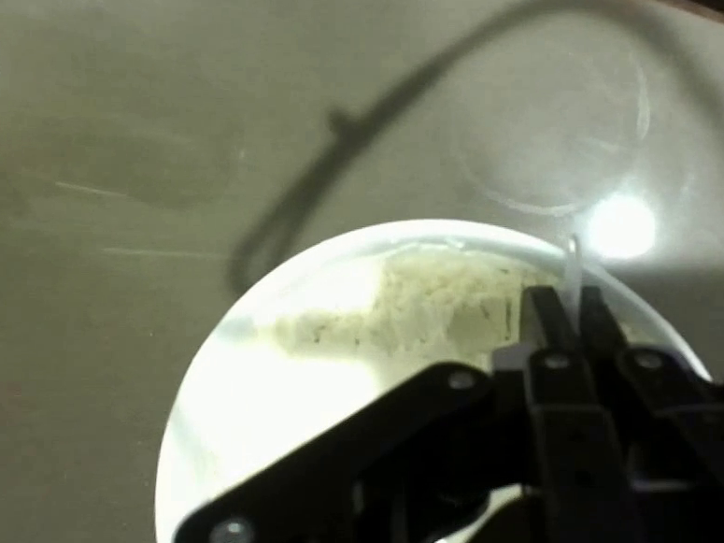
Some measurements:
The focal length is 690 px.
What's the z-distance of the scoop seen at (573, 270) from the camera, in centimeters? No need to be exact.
The scoop seen at (573, 270) appears at a camera distance of 17 cm.

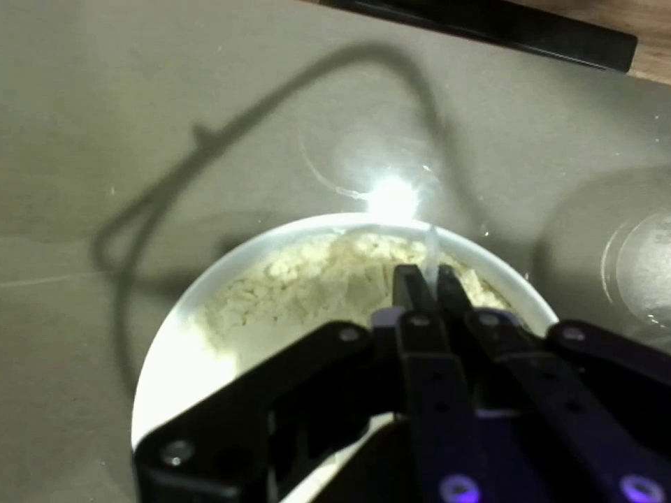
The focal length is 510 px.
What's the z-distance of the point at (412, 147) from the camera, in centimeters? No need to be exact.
The point at (412, 147) appears at a camera distance of 24 cm.

